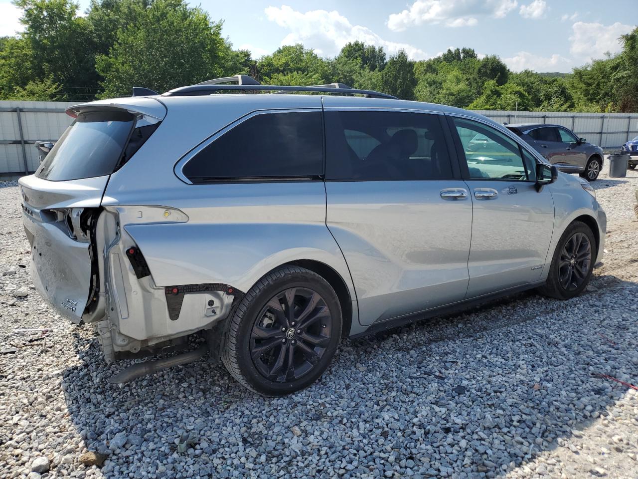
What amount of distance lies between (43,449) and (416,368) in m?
2.41

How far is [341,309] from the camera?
3.50 m

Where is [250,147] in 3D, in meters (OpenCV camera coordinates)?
(-0.42, -0.56, 3.06)

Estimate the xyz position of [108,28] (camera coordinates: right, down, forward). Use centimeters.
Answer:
(-2025, -2025, 4800)

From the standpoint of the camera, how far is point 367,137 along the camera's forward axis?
11.8 ft

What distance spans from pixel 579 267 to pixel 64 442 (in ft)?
15.6

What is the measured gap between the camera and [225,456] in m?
2.70

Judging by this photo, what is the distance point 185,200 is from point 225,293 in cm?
57

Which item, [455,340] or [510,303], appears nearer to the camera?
[455,340]

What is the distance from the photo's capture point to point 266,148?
312 centimetres

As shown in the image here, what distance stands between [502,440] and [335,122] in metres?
2.22

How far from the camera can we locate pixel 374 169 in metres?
3.52

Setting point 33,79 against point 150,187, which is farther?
point 33,79

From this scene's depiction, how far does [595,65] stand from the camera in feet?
193

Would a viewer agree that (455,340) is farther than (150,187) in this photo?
Yes

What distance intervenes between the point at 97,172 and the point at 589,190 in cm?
465

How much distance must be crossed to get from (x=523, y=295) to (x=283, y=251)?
335 centimetres

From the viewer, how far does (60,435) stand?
2.88 m

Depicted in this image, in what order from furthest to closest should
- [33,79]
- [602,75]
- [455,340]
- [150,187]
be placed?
[602,75] > [33,79] > [455,340] > [150,187]

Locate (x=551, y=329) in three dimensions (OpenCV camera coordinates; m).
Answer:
(2.01, 0.78, 4.33)

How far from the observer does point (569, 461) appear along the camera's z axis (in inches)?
103

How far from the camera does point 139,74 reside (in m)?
34.8

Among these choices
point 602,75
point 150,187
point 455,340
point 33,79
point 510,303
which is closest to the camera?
point 150,187
